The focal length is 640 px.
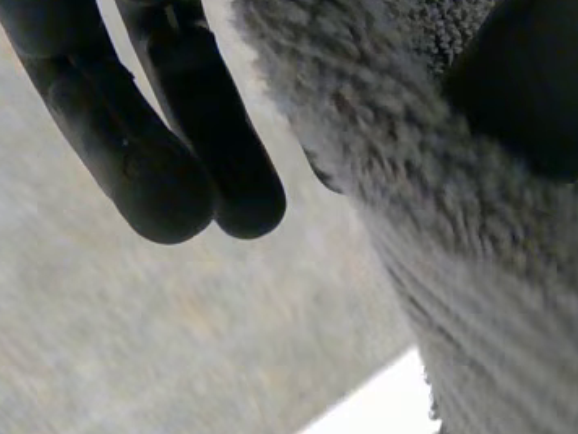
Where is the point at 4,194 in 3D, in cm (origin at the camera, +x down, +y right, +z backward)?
(-1.9, -24.6, -57.9)

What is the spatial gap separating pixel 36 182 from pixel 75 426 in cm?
22.5

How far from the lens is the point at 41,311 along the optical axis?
0.590m

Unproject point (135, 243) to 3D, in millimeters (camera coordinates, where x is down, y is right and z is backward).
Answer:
(24, -139, -597)

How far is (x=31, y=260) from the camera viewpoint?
0.586 metres

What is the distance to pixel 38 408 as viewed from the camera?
594 mm

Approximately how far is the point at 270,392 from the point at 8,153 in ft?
1.053

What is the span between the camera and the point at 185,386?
61.1 centimetres

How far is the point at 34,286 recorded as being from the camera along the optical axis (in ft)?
1.928

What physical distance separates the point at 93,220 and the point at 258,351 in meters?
0.196

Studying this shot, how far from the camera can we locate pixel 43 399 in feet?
1.949

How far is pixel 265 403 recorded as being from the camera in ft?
2.041

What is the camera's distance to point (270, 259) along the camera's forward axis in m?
0.615

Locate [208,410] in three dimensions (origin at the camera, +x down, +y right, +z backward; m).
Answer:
(0.186, -0.076, -0.615)

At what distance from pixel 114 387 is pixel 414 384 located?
27.7 centimetres

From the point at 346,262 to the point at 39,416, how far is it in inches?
12.44

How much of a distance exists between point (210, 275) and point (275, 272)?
0.061 metres

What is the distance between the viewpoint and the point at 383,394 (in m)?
0.589
